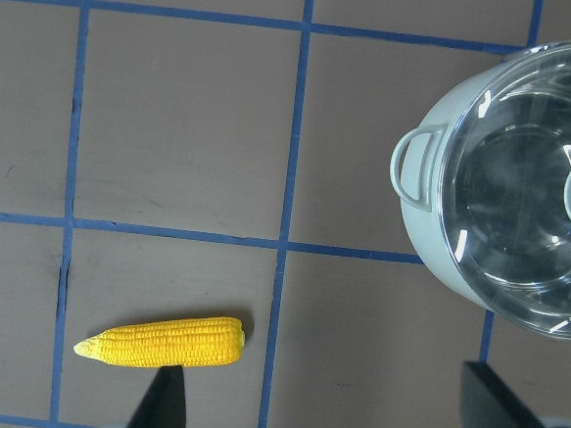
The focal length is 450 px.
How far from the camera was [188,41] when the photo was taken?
48.8 centimetres

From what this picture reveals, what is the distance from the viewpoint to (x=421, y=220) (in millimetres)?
411

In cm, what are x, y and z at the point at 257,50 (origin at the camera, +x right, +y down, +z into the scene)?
(-3.1, -17.7, 48.8)

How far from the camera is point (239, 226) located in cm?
50.4

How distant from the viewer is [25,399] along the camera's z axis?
524mm

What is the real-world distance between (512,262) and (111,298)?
0.430 m

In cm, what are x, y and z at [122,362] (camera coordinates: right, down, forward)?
(-17.3, 15.8, 48.3)

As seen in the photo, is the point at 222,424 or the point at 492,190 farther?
the point at 222,424

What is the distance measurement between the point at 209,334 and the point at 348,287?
16.0 cm

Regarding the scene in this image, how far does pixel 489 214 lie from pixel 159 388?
1.340 feet

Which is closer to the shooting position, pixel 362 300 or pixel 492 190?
pixel 492 190

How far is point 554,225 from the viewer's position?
0.456 m

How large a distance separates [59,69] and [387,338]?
1.541 feet

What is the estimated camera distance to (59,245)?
508 millimetres

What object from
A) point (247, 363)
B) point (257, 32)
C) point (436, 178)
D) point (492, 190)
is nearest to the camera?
point (436, 178)

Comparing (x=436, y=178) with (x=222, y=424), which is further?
(x=222, y=424)

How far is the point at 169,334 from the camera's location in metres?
0.474

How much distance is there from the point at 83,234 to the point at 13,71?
193mm

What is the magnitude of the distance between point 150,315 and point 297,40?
0.346 meters

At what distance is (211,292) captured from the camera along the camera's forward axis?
0.512m

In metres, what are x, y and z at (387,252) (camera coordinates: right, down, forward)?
(0.113, 0.043, 0.506)

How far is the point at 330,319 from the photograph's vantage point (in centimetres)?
51.3

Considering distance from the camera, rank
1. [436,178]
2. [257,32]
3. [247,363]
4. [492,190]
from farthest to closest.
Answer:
[247,363] > [257,32] > [492,190] > [436,178]
